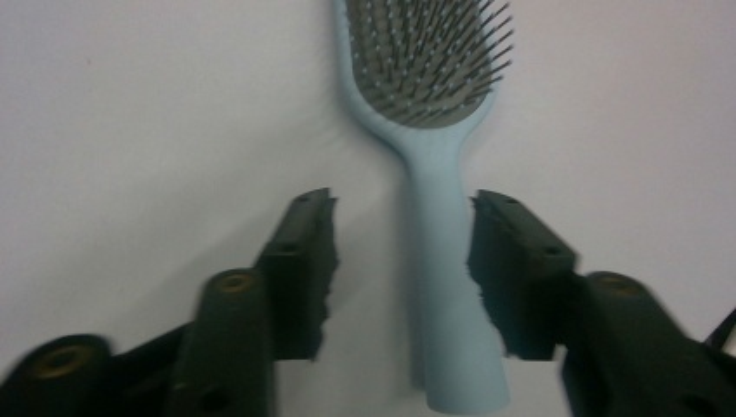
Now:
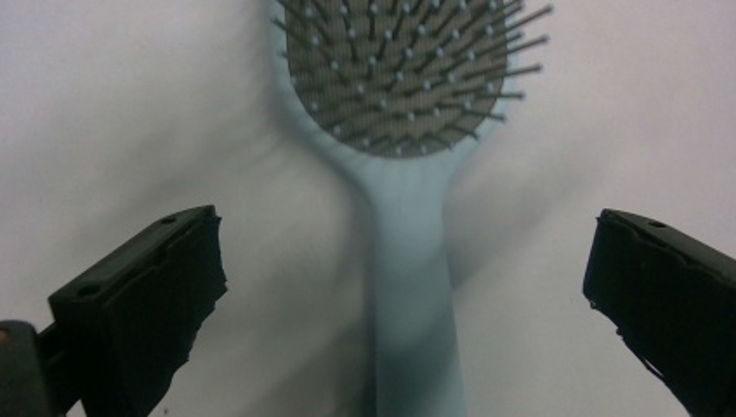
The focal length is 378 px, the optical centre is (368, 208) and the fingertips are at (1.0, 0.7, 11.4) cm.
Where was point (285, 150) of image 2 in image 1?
[347, 136]
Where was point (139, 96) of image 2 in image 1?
[246, 97]
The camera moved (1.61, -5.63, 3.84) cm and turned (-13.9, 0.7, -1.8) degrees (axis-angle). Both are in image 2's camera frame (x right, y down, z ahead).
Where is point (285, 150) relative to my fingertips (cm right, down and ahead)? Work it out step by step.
Same point in image 1: (347, 136)
Lens distortion: small
Without the rotation = (347, 136) rotated by (13.9, -0.7, 1.8) degrees = (344, 33)
Shift in y = 33 - 150 = -117 px
Pixels from centre = 33 - 208 = -175 px
Depth = (focal length × move down - pixels from centre × move ahead) / shift = (378 × (-5.63) - (-175) × 3.84) / (-117) = (-2128.14 - (-672)) / (-117) = -1456.14 / (-117) = 12.4 cm
Right of the camera = (x - centre x) × depth / focal length = (285 - 368) × 12.4 / 378 = -2.7 cm
Down from the camera = (y - centre y) × depth / focal length = (150 - 208) × 12.4 / 378 = -1.9 cm
Offset = (right, down, depth) - fingertips = (-2.7, -1.9, 12.4) - (1.0, 0.7, 11.4) = (-3.7, -2.6, 1.0) cm
If I closed now, would that point be between the fingertips? no
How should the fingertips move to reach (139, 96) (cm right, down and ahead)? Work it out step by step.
Same point in image 1: (246, 97)
Lens distortion: small
Without the rotation = (246, 97) rotated by (13.9, -0.7, 1.8) degrees = (232, -18)
Shift in y = -18 - 96 = -114 px
Pixels from centre = -18 - 208 = -226 px
Depth = (focal length × move down - pixels from centre × move ahead) / shift = (378 × (-5.63) - (-226) × 3.84) / (-114) = (-2128.14 - (-867.84)) / (-114) = -1260.3 / (-114) = 11.1 cm
Right of the camera = (x - centre x) × depth / focal length = (139 - 368) × 11.1 / 378 = -6.7 cm
Down from the camera = (y - centre y) × depth / focal length = (96 - 208) × 11.1 / 378 = -3.3 cm
Offset = (right, down, depth) - fingertips = (-6.7, -3.3, 11.1) - (1.0, 0.7, 11.4) = (-7.7, -4.0, -0.3) cm
If I closed now, would that point be between the fingertips? no
